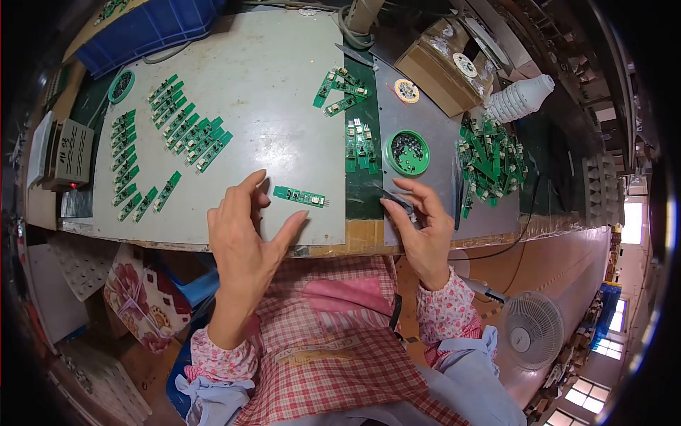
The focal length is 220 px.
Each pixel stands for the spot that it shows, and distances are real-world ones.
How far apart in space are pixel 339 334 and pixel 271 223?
207 mm

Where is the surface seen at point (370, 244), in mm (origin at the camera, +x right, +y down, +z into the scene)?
(46, 42, 288)

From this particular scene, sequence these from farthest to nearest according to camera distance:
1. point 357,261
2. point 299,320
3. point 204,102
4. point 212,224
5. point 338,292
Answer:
point 357,261, point 338,292, point 299,320, point 204,102, point 212,224

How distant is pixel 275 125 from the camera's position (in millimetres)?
261

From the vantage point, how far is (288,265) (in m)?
0.438

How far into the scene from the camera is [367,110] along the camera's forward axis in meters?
0.286

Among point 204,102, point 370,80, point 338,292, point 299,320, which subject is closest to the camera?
point 204,102

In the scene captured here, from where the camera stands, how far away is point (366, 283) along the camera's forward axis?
1.499 feet

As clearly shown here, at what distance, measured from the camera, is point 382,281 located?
467mm

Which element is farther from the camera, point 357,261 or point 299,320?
point 357,261

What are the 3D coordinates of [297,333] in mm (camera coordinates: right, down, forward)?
(-68, 212, 338)

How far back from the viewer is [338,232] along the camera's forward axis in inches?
10.88

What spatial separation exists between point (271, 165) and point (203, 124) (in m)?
0.119

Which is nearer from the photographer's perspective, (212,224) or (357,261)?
(212,224)

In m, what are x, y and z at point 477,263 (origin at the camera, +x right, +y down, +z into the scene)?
(1.118, 0.399, 1.432)

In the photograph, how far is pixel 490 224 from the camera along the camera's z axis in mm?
342

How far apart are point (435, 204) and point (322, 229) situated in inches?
5.50

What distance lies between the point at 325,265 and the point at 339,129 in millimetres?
307

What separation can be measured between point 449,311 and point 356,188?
22.2cm

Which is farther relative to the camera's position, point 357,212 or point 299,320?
point 299,320

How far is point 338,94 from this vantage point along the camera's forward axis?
27.3 centimetres

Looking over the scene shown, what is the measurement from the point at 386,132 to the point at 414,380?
334 millimetres

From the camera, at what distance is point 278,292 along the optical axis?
411 millimetres
